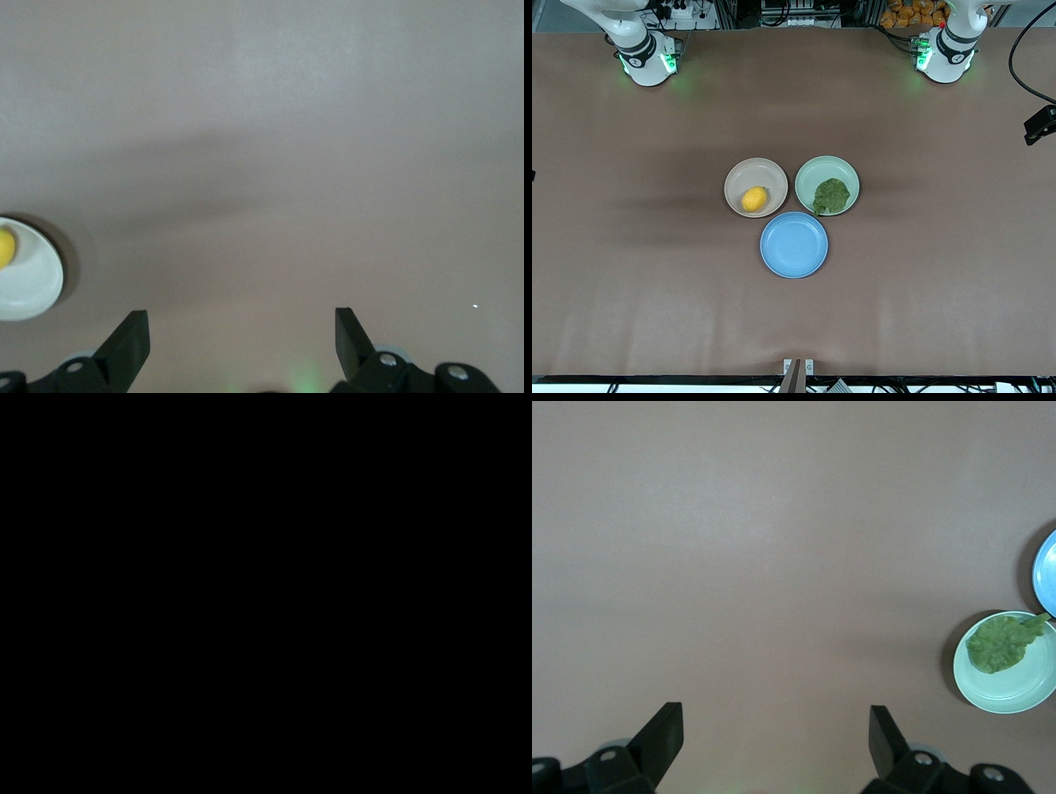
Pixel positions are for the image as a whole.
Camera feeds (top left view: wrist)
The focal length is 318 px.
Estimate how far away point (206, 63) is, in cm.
50.1
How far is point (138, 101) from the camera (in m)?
0.51
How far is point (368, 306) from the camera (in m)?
0.65
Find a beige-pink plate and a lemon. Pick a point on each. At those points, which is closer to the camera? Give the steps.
Beige-pink plate: pixel (32, 293), depth ≈ 58.7 cm
Lemon: pixel (4, 247), depth ≈ 51.8 cm
Compare the depths: 51.8 < 58.7
Closer: lemon
